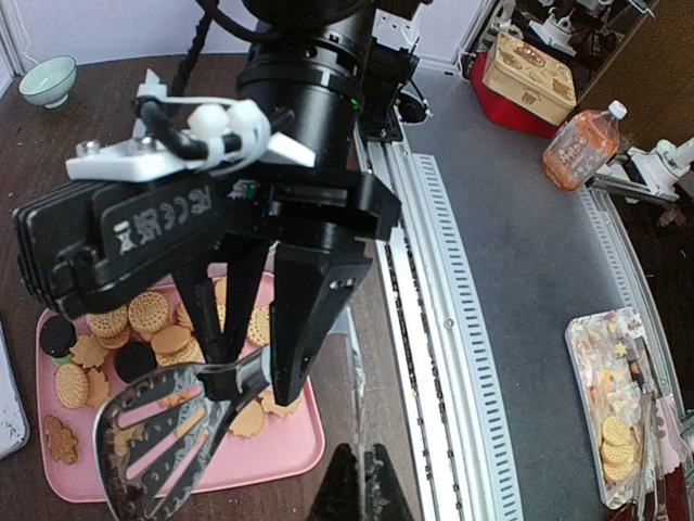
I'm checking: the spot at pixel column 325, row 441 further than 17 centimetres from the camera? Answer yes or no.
Yes
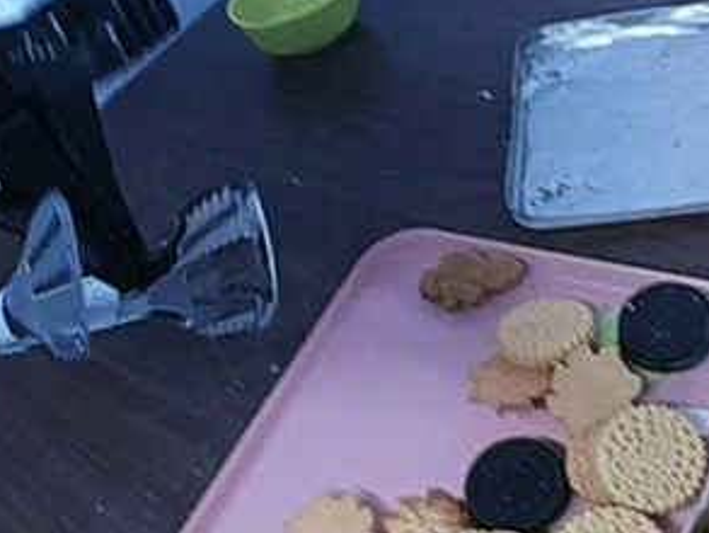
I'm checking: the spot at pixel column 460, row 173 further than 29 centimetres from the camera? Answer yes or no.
Yes
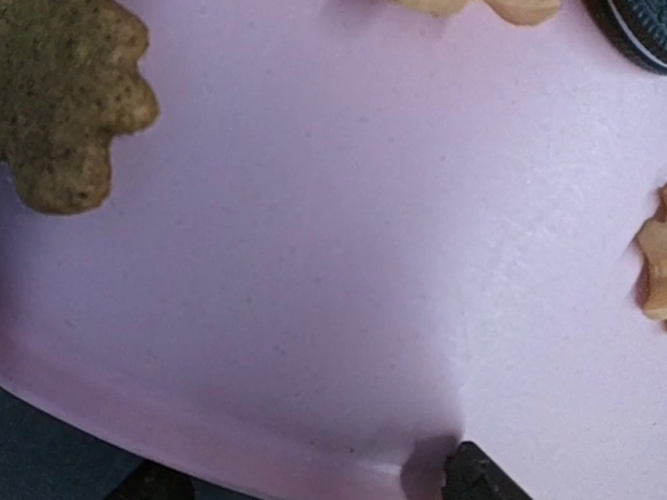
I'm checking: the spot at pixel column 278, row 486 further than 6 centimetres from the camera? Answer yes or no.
Yes
